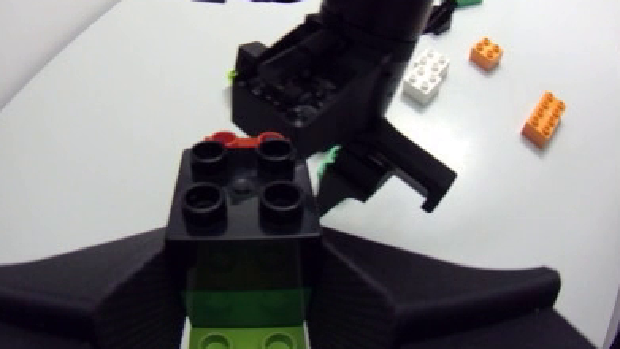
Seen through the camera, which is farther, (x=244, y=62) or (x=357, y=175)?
(x=357, y=175)

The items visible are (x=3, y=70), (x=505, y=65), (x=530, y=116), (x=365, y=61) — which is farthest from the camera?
(x=3, y=70)

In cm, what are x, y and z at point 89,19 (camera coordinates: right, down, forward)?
(-41.4, -29.2, 54.6)

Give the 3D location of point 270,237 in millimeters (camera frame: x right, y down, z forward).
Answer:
(-8, 13, 73)

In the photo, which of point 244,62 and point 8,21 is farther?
point 8,21

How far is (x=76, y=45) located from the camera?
1.676 feet

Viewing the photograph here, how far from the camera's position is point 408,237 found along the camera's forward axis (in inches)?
11.85

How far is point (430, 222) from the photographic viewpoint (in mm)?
306

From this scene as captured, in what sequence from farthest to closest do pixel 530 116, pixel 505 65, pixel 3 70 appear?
pixel 3 70 > pixel 505 65 > pixel 530 116

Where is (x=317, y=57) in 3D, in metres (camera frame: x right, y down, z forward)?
(0.005, -0.052, 0.158)

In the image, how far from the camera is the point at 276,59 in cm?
14.4

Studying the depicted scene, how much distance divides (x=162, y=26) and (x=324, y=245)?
0.540m

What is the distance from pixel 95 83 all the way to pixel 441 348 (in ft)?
1.781

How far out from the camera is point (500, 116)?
0.352 metres

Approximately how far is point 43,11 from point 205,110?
39.9 centimetres

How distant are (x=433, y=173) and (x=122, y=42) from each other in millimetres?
517

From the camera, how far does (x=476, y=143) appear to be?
13.38 inches

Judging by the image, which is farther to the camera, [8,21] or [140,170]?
[8,21]

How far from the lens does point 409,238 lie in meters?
0.300

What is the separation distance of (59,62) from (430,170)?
1.999ft

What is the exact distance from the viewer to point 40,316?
3.2 cm

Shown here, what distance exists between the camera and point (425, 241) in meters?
0.297

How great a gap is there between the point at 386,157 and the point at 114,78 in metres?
0.421
